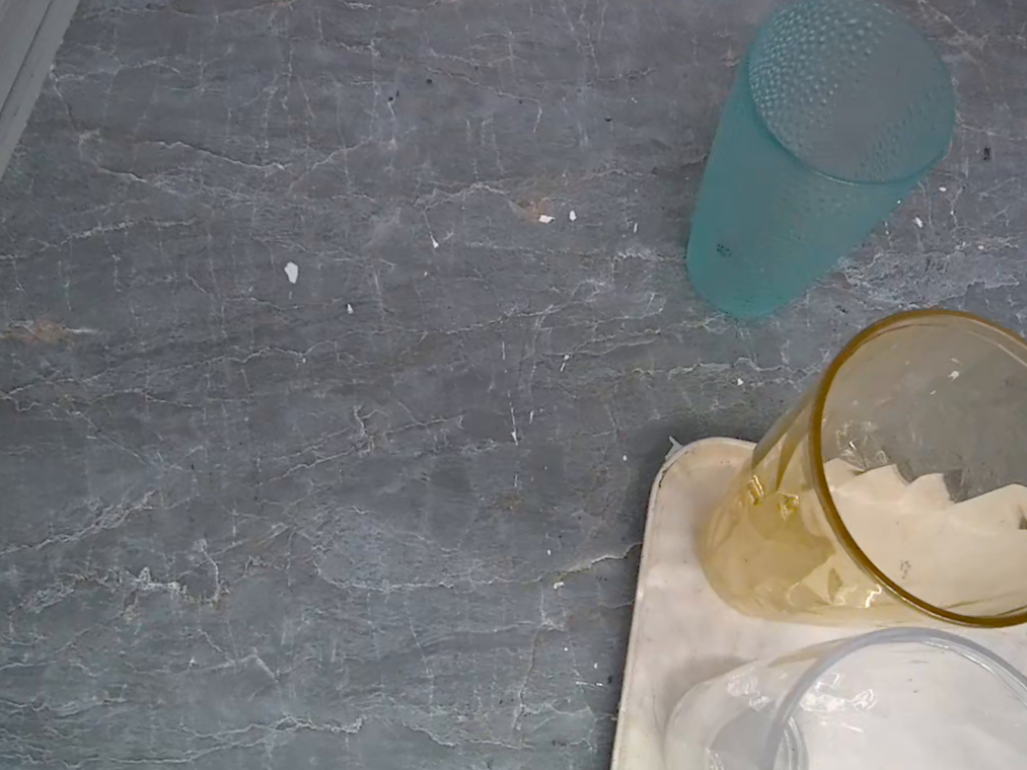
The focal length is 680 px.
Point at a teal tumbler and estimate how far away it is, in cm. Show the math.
Position in the image: (833, 130)
Endpoints: (731, 91), (877, 224)
Size in the image = sqrt((877 - 731)^2 + (224 - 91)^2) = 197 px
True size: about 7.2 cm
Depth = focal length * true size / size in the image = 680 * 7.2 / 197 = 24.9 cm
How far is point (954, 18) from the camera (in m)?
0.410
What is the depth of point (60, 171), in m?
0.338
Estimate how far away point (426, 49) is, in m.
0.373
